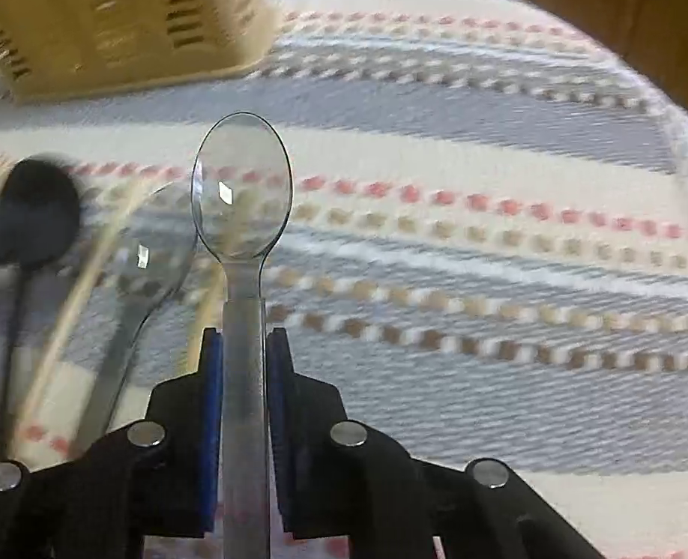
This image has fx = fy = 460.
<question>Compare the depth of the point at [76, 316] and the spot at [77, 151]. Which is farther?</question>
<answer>The spot at [77, 151].</answer>
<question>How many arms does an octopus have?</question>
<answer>Eight arms</answer>
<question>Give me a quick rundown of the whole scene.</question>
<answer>A black gripper with blue-lined jaws is holding a clear plastic spoon upright in the view. Behind it is a striped woven cloth with another clear utensil, a black spoon and thin light-colored sticks lying on the left. Part of a yellowish plastic basket shows at the top left.</answer>
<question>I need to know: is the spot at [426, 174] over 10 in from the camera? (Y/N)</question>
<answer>N.</answer>
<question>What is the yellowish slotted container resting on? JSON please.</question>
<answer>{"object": "yellowish slotted container", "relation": "on", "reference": "striped woven cloth"}</answer>
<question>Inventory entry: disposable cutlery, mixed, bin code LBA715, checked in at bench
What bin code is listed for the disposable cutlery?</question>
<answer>The bin code is LBA715.</answer>
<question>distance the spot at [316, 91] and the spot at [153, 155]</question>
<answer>3.4 in.</answer>
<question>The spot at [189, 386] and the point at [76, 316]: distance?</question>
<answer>4.1 in.</answer>
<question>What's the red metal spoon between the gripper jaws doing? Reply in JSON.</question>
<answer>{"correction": "the spoon between the jaws is clear plastic, not red metal", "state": "held by the gripper, bowl end pointing away"}</answer>
